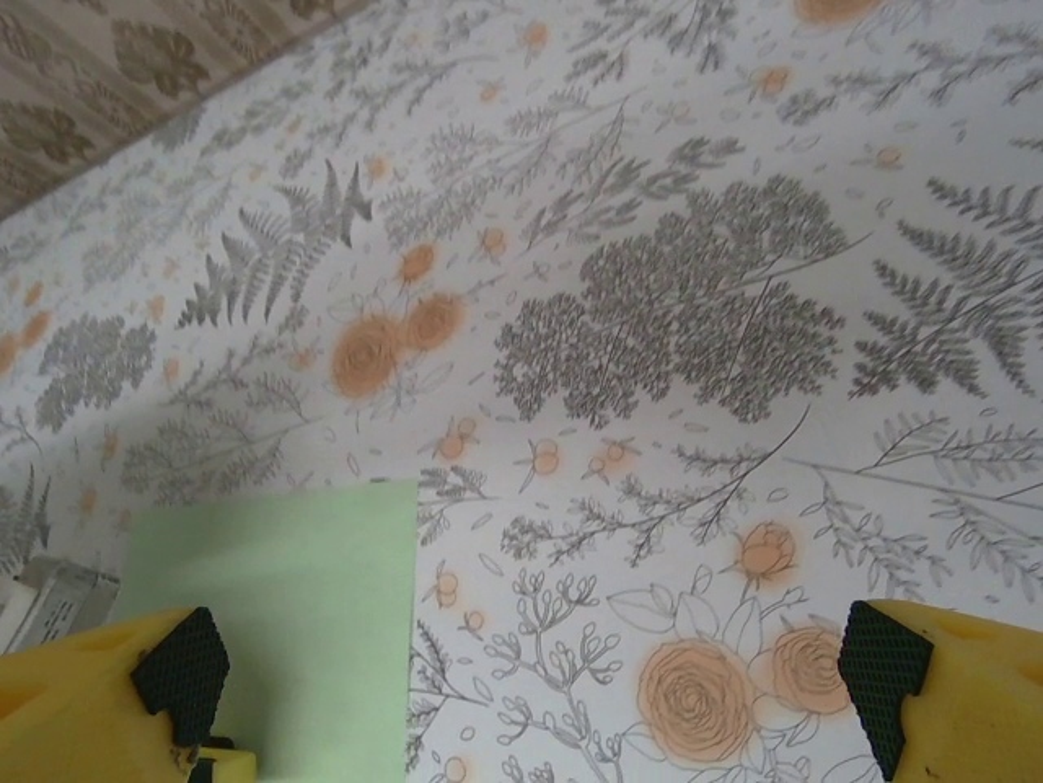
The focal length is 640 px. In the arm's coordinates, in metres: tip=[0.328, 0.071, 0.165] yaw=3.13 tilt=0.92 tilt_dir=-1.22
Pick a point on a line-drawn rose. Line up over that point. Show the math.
Line-drawn rose: at (693, 689)
Where the gripper would land: (719, 646)
Error right in the picture ≈ -0.011 m
Error up in the picture ≈ -0.013 m
Picture right, in the arm's axes = (cos(yaw), sin(yaw)) = (cos(3.13), sin(3.13)) = (-1.000, 0.012)
Picture up, in the arm's axes = (-sin(yaw), cos(yaw)) = (-0.012, -1.000)
Move = error right * picture right + error up * picture up = -0.011 * (-1.000, 0.012) + (-0.013) * (-0.012, -1.000) = (0.011, 0.013) m
New position = tip + move = (0.328, 0.071) + (0.011, 0.013) = (0.339, 0.084) m
Length of the move = sqrt(0.011^2 + 0.013^2) = 0.017 m
Lined up before the move (within 0.02 m)? 0.017 < 0.02, so yes
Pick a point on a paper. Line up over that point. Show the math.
Paper: at (302, 578)
Where the gripper would land: (719, 646)
Error right in the picture ≈ -0.189 m
Error up in the picture ≈ 0.035 m
Picture right, in the arm's axes = (cos(yaw), sin(yaw)) = (cos(3.13), sin(3.13)) = (-1.000, 0.012)
Picture up, in the arm's axes = (-sin(yaw), cos(yaw)) = (-0.012, -1.000)
Move = error right * picture right + error up * picture up = -0.189 * (-1.000, 0.012) + 0.035 * (-0.012, -1.000) = (0.189, -0.037) m
New position = tip + move = (0.328, 0.071) + (0.189, -0.037) = (0.517, 0.034) m
Length of the move = sqrt(0.189^2 + (-0.037)^2) = 0.193 m
Lined up before the move (within 0.02 m)? 0.193 >= 0.02, so no
